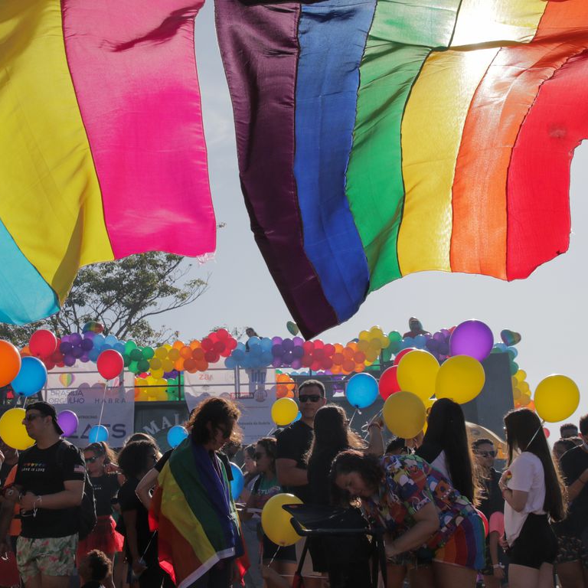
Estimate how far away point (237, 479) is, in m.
6.457
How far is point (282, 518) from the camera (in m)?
5.059
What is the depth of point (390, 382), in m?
8.414
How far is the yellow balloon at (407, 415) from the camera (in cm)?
528.5
